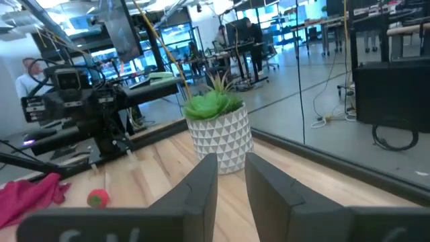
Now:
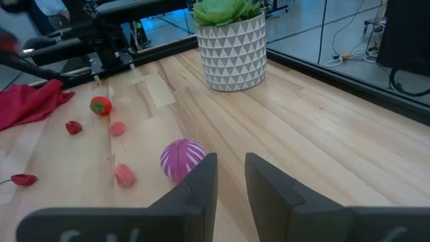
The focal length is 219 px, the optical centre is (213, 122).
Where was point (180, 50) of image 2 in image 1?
[173, 133]
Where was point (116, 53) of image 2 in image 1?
[114, 141]
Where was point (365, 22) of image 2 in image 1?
[338, 86]
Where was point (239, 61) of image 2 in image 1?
[228, 147]
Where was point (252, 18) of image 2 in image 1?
[235, 110]
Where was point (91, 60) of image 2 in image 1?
[89, 148]
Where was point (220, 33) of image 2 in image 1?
[208, 125]
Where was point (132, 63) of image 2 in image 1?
[128, 149]
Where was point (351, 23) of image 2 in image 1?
[326, 87]
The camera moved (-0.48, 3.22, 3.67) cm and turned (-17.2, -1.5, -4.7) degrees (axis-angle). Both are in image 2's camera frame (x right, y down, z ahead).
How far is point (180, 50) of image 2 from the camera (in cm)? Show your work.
Match in image 1: (173, 133)
Lens distortion: small
With the camera's turn undone = (173, 133) rotated by (17.2, 1.5, 4.7) degrees = (180, 63)
Disparity in y = 63 − 50 = 13 px
Pixels from centre = 63 − 122 = -59 px
Depth = (focal length × move down − pixels from centre × move ahead) / disparity = (219 × 3.22 − (-59) × 3.67) / 13 = (705.18 − (-216.53)) / 13 = 921.71 / 13 = 70.9 cm
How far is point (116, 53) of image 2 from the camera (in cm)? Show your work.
Match in image 1: (114, 141)
Lens distortion: small
With the camera's turn undone = (114, 141) rotated by (17.2, 1.5, 4.7) degrees = (120, 67)
Disparity in y = 67 − 53 = 14 px
Pixels from centre = 67 − 122 = -55 px
Depth = (focal length × move down − pixels from centre × move ahead) / disparity = (219 × 3.22 − (-55) × 3.67) / 14 = (705.18 − (-201.85)) / 14 = 907.03 / 14 = 64.8 cm
